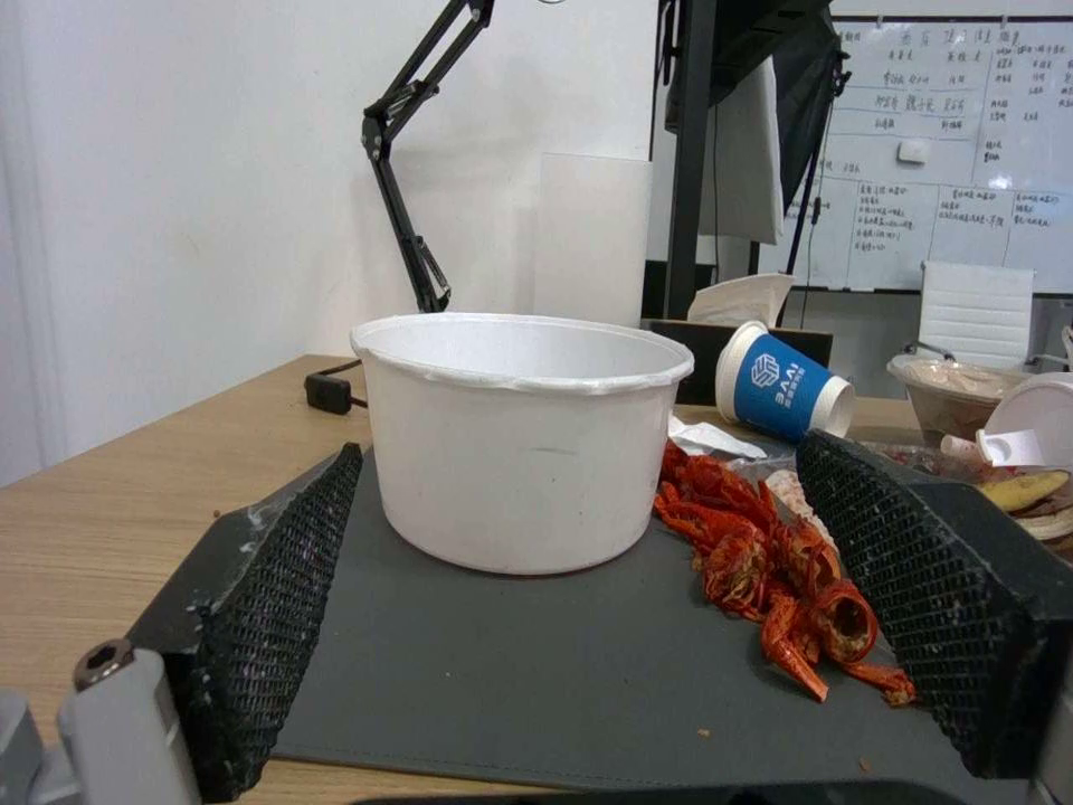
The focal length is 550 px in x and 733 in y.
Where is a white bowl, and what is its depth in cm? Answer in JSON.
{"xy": [519, 437], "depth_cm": 26.9}
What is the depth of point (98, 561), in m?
0.304
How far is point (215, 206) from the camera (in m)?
0.779
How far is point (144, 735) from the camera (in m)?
0.065
